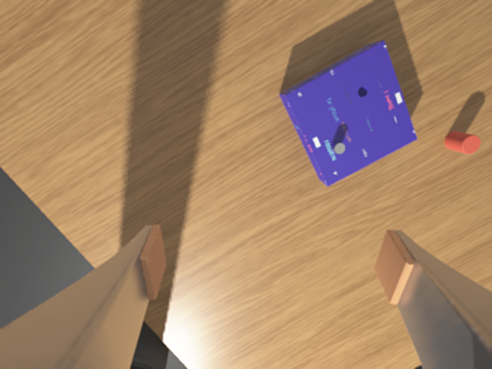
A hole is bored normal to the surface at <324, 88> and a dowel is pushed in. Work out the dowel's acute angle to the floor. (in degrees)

90

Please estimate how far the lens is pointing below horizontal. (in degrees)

71

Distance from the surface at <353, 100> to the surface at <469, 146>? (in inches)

6.3

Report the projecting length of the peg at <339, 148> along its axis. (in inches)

0.5

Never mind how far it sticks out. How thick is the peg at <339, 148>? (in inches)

0.5

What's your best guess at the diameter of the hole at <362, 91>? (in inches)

0.4

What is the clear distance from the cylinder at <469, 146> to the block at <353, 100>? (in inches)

2.3

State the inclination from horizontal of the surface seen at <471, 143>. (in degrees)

0

